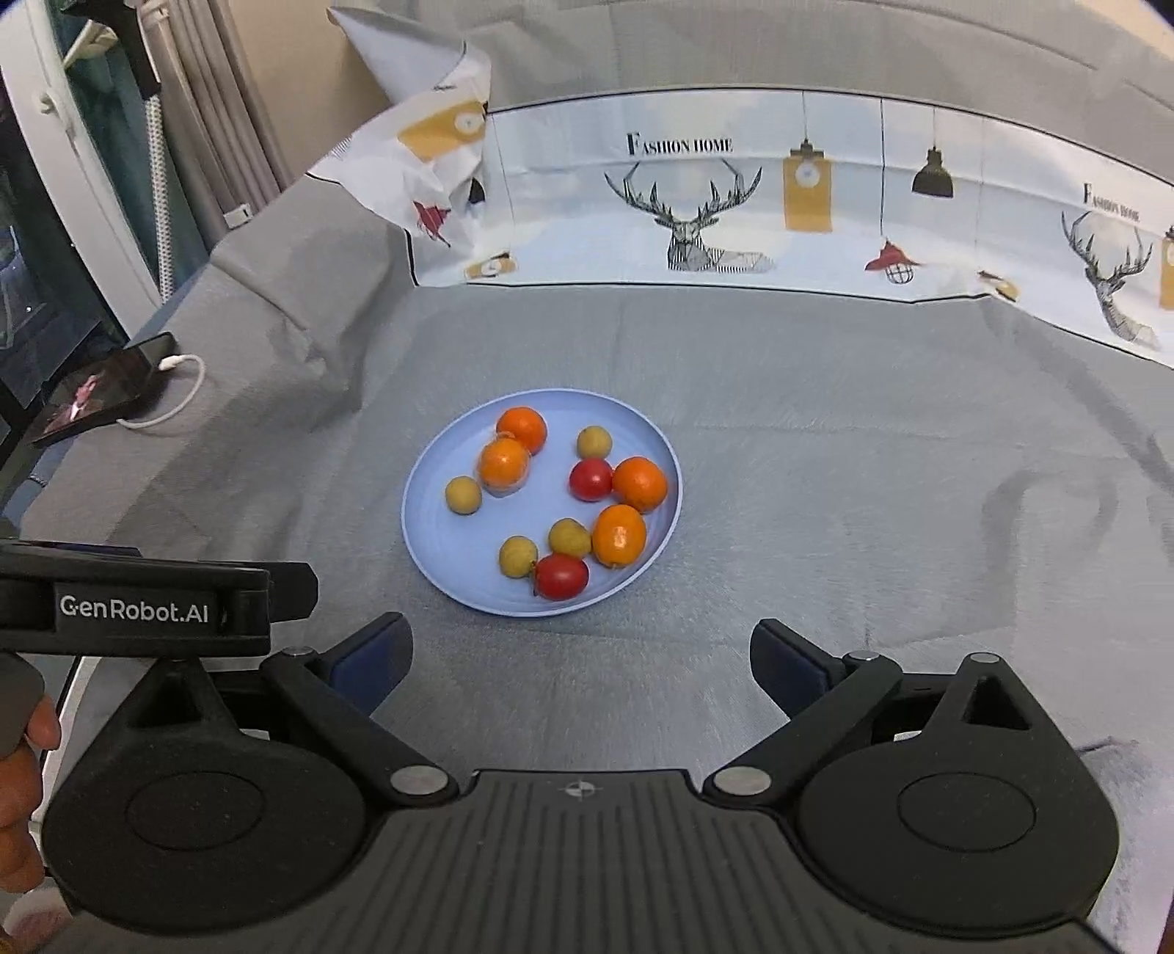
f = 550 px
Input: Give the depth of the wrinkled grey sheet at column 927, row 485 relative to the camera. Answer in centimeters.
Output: 35.5 centimetres
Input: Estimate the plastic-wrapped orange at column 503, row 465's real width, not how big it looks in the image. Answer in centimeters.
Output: 3.9 centimetres
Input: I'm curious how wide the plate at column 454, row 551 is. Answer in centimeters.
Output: 19.3 centimetres
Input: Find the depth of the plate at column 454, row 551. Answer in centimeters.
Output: 37.0 centimetres
